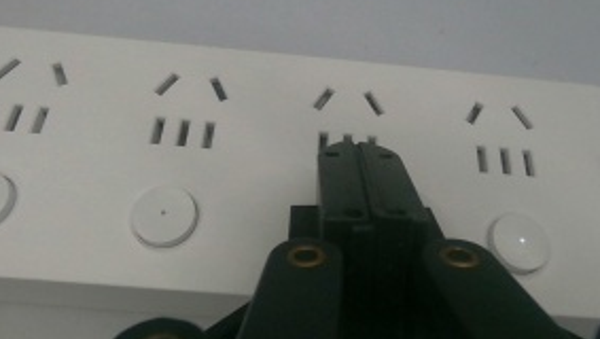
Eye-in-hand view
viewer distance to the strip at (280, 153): 117 mm
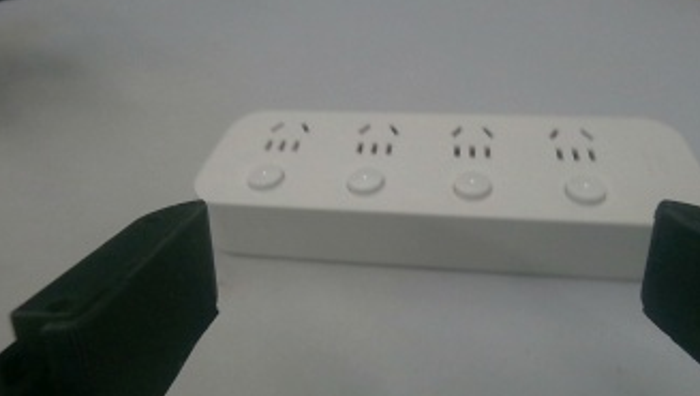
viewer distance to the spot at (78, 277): 67 mm
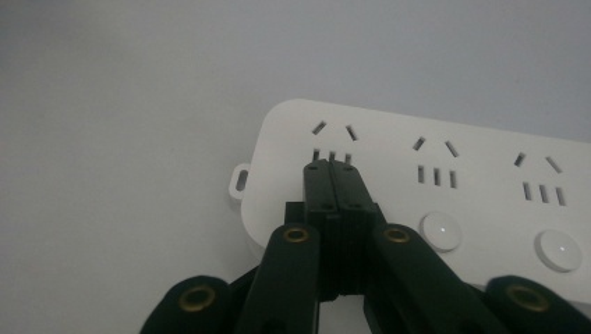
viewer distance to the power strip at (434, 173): 122 mm
